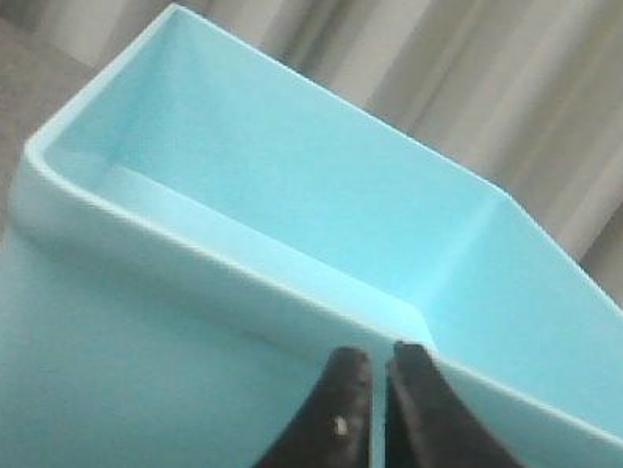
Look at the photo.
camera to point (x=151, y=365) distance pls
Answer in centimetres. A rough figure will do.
18 centimetres
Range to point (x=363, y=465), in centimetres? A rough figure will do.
8 centimetres
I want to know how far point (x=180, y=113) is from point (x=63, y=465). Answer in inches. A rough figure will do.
11 inches
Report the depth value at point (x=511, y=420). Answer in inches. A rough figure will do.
7 inches
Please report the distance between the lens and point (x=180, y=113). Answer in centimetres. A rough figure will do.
45 centimetres
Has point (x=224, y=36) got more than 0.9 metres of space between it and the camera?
no
